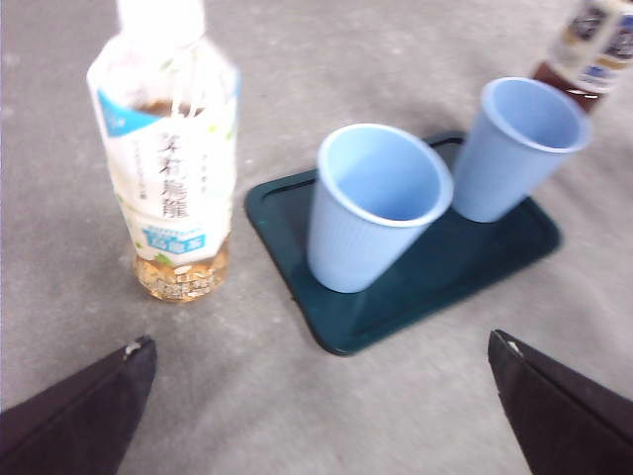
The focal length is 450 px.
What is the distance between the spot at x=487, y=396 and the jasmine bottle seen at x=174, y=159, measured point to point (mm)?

272 mm.

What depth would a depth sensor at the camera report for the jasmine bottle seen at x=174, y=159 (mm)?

202 mm.

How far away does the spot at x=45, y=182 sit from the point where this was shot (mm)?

350 mm.

